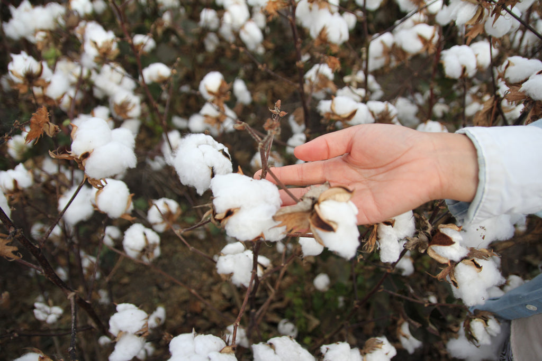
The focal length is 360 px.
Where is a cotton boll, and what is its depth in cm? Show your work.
Pixel: (200, 160)
Opposite edges: (172, 165), (229, 156)
Size in the image = sqrt((229 - 172)^2 + (165 - 156)^2) = 58 px
Actual size: about 5.2 cm
Distance = focal length * actual size / size in the image = 360 * 5.2 / 58 = 32.3 cm
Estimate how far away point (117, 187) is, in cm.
41.9
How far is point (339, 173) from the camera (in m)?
0.38
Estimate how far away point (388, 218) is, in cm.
32.8
